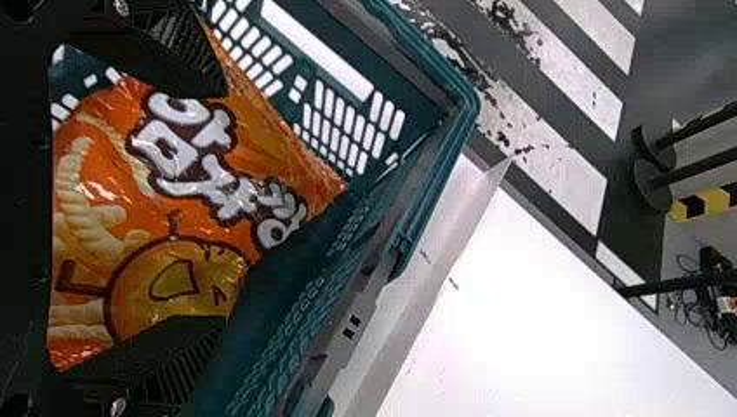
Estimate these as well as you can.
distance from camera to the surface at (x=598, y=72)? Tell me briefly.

Somewhere near 2.35 m.

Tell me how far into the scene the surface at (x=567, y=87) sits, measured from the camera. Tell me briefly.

About 2.11 m.

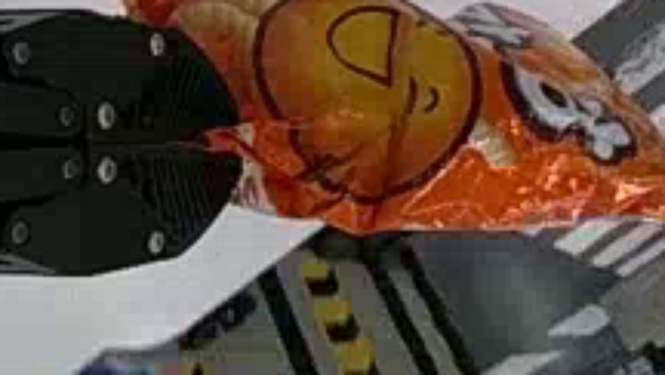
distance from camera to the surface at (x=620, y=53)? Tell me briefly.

Somewhere near 2.23 m.

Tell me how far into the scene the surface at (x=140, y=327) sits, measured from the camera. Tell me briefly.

About 0.66 m.

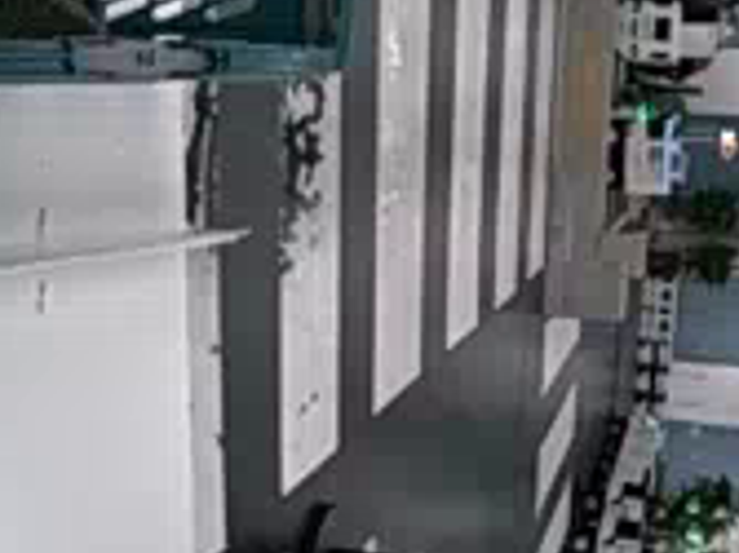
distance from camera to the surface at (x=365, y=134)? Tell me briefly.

Somewhere near 3.07 m.

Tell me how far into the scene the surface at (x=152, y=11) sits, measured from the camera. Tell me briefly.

About 0.45 m.

